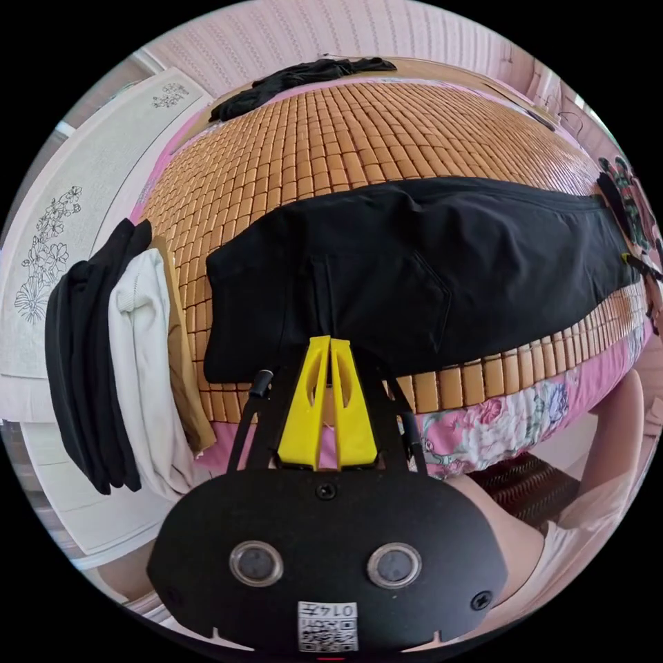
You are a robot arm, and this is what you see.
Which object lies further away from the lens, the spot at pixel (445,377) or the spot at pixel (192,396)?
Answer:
the spot at pixel (192,396)
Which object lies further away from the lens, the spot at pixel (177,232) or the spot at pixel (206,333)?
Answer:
the spot at pixel (177,232)
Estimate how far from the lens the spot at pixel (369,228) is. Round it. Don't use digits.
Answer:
twenty centimetres
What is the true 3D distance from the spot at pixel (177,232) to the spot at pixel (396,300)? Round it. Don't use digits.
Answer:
forty-five centimetres
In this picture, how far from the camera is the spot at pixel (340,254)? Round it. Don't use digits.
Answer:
twenty centimetres
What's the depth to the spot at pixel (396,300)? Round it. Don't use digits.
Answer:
nineteen centimetres
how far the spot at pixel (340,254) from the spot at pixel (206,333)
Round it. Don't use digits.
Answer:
twenty-one centimetres
